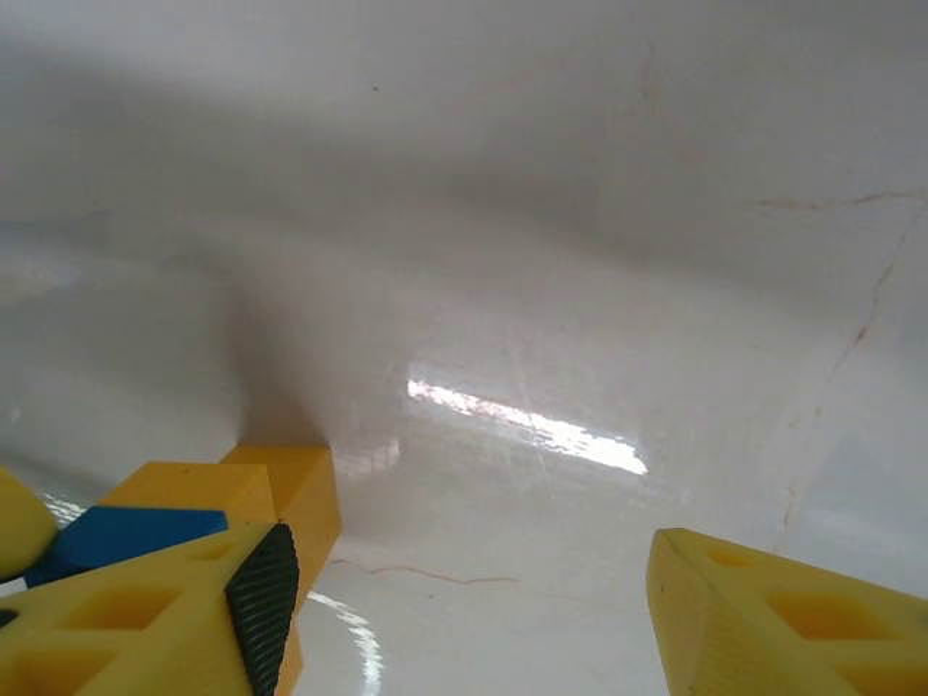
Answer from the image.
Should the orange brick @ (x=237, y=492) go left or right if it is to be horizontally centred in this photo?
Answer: Right
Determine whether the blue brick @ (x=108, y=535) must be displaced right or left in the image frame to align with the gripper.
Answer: Right
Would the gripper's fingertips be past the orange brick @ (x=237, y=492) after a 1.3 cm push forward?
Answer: No
